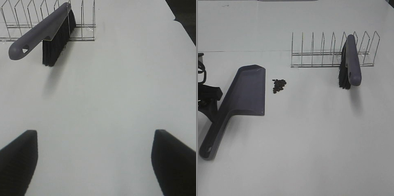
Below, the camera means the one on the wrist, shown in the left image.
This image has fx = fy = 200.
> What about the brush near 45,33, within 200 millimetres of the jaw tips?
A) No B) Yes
A
